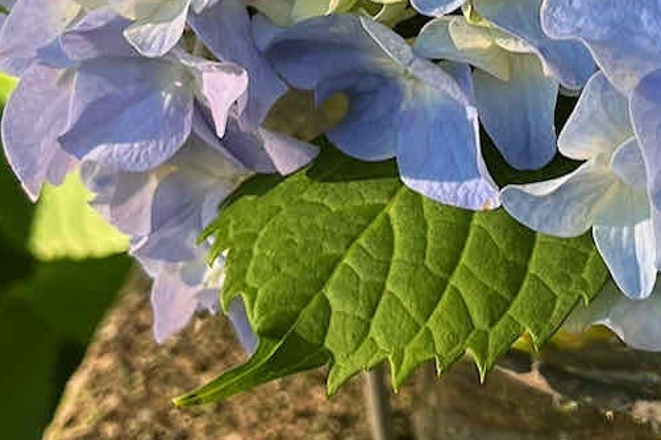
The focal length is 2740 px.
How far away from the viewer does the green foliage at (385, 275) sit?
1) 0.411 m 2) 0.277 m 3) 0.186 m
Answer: 1) 0.411 m
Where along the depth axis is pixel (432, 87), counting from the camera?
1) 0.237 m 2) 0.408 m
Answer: 2) 0.408 m
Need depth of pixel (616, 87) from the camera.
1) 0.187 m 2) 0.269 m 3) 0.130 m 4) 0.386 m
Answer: 4) 0.386 m
